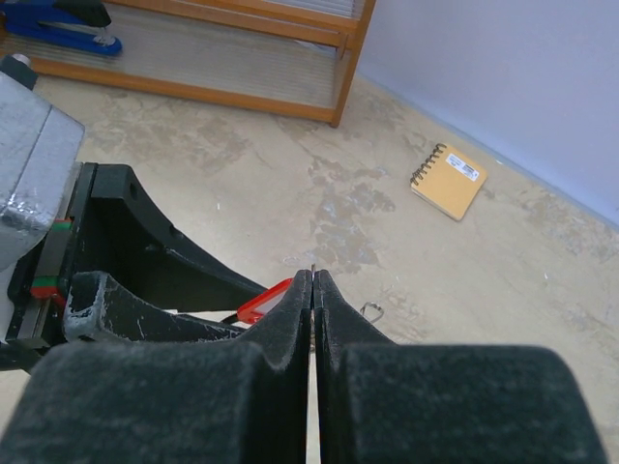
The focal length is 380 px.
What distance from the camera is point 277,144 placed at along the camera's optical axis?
0.523m

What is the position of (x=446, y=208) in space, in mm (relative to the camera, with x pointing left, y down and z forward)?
(-176, -39, 511)

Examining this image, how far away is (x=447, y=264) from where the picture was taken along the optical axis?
48.3cm

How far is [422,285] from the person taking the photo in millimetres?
463

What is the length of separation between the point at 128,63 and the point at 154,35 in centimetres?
7.2

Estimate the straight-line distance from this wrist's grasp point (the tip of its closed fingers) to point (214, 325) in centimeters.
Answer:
5.9

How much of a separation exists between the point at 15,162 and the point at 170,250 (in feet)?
0.306

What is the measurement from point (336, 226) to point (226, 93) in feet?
0.788

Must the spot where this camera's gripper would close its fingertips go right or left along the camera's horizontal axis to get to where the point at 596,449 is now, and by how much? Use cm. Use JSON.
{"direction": "right", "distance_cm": 2.3}

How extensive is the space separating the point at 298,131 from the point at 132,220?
413 mm

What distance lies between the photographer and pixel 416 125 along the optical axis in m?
0.585

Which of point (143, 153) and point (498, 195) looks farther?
point (498, 195)

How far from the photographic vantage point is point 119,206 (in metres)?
0.150

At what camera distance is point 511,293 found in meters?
0.479

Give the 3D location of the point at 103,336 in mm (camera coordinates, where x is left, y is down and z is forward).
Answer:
(69, 32, 122)

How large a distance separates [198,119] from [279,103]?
0.370 ft

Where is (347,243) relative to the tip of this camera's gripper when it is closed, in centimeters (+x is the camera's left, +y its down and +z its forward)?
(-4.0, -0.8, 32.3)

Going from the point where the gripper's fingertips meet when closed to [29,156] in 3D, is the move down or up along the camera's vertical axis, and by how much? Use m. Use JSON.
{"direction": "up", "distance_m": 0.035}

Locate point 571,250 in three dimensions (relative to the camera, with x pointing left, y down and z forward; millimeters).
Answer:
(-356, 19, 524)

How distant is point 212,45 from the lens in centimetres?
58.9

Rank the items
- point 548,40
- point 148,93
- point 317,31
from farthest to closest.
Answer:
point 317,31, point 148,93, point 548,40

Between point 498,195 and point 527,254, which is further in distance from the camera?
point 498,195

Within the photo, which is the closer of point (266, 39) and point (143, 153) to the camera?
point (143, 153)

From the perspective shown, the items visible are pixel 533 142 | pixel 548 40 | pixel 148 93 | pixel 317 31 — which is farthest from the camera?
pixel 317 31

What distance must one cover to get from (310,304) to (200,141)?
450 millimetres

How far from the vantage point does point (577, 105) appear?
19.60 inches

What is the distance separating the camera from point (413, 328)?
0.437 metres
